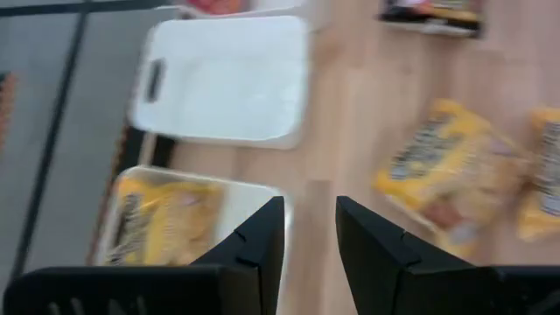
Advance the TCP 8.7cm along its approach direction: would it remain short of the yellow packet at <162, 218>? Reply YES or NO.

YES.

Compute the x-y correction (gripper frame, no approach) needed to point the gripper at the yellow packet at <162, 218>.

13.9cm to the left, then 10.5cm down.

